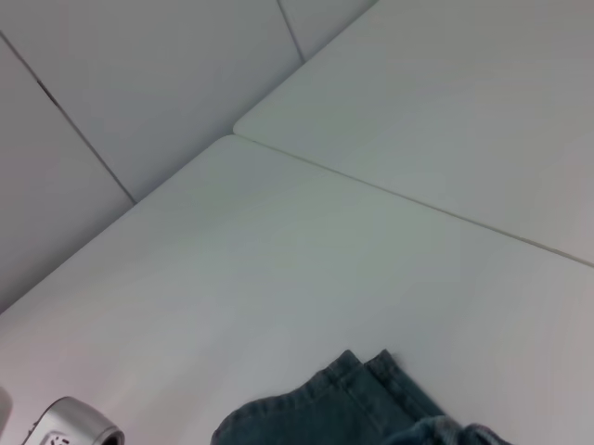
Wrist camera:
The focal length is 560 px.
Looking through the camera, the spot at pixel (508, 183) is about 614 millimeters away.
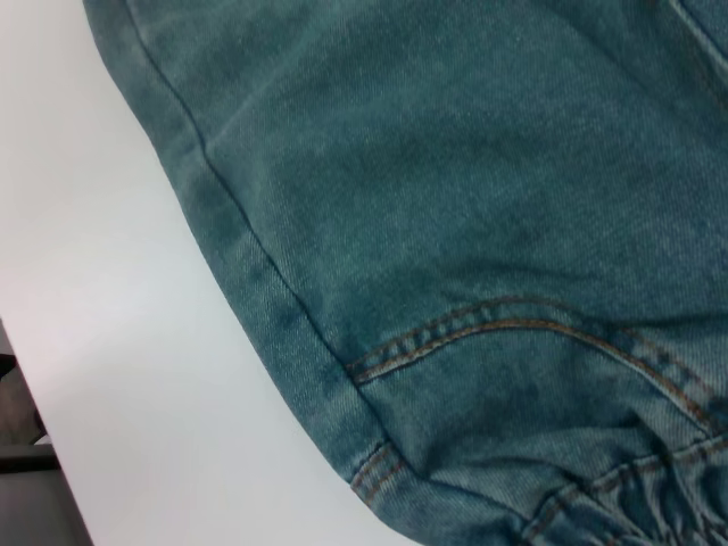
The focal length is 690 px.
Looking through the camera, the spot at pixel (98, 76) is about 303 millimeters away.
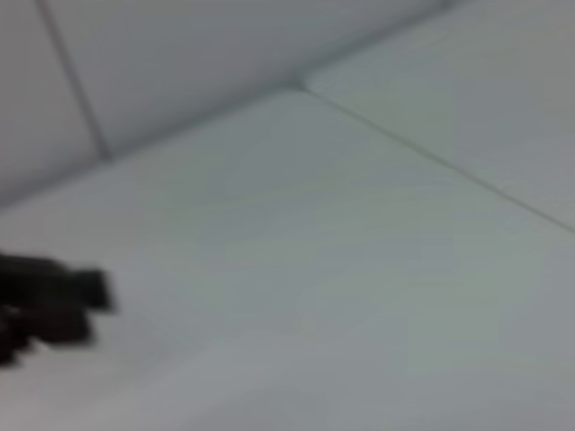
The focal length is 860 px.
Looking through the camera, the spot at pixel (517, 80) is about 743 millimeters away.
